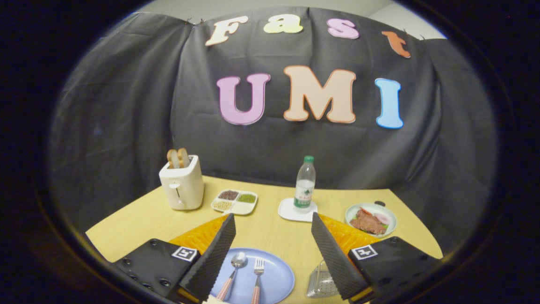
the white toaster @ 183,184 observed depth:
43.7 cm
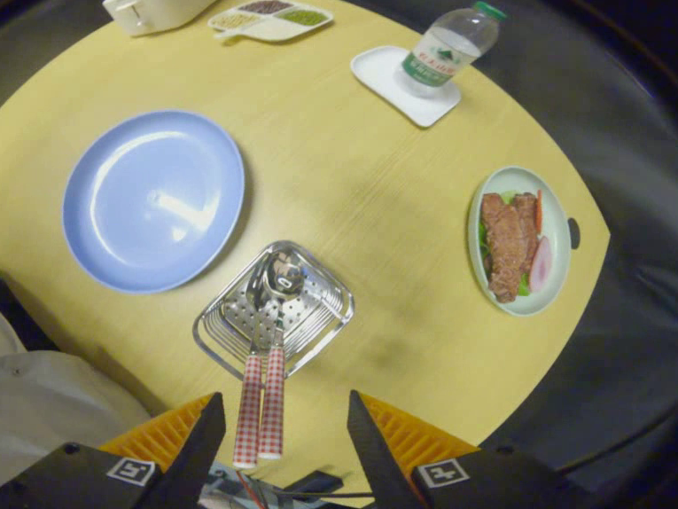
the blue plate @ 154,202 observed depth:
25.7 cm
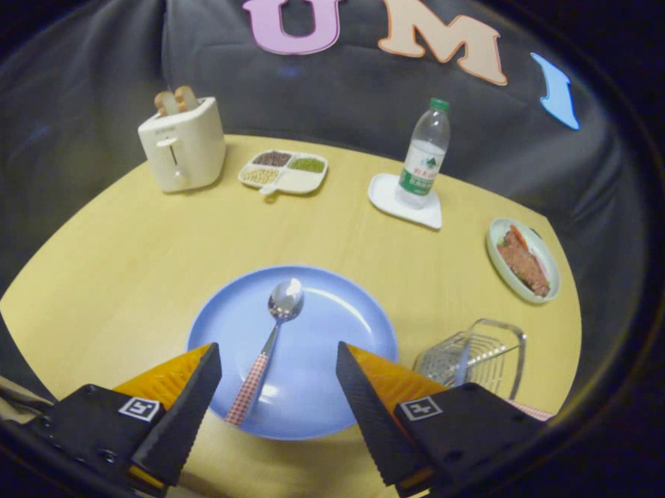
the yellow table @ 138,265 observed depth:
27.8 cm
